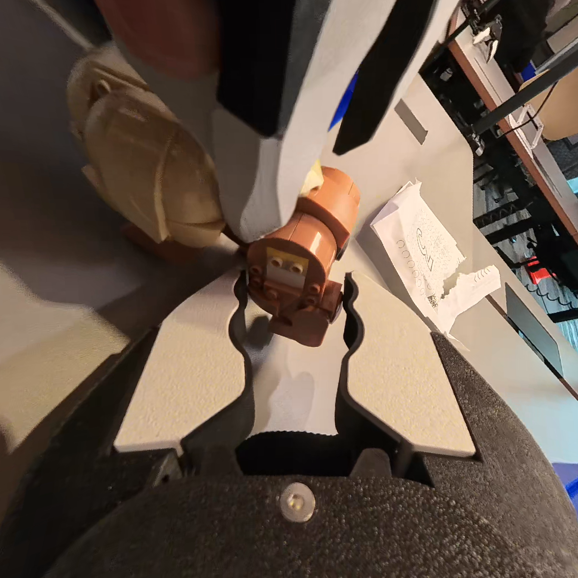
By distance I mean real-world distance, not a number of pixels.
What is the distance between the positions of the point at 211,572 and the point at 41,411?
0.095 meters

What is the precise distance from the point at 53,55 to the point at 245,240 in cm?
14.1

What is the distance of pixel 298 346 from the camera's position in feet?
0.572

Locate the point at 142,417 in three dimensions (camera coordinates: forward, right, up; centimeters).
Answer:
(6.7, -3.2, -2.8)

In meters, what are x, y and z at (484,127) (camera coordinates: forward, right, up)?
(0.528, 0.348, 0.285)

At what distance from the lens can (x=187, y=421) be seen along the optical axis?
0.216 ft

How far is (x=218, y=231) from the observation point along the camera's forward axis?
10.0cm

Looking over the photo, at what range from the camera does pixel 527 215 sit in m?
4.187

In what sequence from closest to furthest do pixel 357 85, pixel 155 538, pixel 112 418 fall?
1. pixel 155 538
2. pixel 112 418
3. pixel 357 85

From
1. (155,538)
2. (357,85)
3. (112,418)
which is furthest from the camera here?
(357,85)

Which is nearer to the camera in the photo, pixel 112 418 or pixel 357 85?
pixel 112 418

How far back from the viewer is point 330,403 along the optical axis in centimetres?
17.3

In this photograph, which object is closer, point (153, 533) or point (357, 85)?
point (153, 533)

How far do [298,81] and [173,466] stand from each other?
0.076 meters

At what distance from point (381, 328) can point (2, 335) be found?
0.127 m

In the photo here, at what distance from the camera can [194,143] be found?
3.25 inches

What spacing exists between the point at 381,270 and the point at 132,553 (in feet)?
0.764

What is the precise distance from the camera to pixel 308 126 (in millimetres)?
63

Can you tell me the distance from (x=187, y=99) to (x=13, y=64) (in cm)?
13.6

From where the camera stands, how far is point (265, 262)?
0.114m

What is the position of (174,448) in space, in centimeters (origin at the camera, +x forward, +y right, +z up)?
(6.1, -2.3, -3.3)

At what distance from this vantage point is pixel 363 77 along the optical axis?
10.9cm
